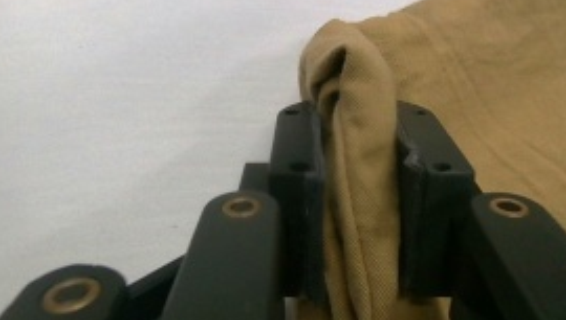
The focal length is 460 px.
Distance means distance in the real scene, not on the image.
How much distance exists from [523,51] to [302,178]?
7.1 cm

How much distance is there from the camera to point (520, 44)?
0.354ft

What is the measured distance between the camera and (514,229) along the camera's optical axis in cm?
6.3

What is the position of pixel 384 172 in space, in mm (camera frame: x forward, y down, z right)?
(85, 2, 19)

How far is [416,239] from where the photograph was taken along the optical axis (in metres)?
0.076

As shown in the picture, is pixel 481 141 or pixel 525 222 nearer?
pixel 525 222

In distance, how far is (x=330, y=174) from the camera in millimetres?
88

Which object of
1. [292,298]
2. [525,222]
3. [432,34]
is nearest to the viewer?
[525,222]

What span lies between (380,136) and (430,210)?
2.0 centimetres

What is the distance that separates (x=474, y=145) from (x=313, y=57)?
41 millimetres

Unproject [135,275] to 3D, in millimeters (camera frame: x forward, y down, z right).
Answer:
(95, 24, -30)

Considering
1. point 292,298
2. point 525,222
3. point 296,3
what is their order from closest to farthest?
point 525,222, point 292,298, point 296,3

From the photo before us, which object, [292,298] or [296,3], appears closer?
[292,298]

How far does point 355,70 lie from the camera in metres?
0.094

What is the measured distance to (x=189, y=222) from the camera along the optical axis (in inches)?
4.01

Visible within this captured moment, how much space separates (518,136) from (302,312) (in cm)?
6.3

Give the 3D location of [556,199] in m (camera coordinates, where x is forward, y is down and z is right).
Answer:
(0.092, 0.008, 0.059)

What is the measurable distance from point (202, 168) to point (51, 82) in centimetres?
4.4

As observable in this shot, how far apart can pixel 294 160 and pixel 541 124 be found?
0.063 m

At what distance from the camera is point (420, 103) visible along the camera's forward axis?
10.4 cm

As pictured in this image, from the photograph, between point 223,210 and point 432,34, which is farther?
point 432,34

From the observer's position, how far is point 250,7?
0.135 meters

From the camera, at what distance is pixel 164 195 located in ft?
0.343
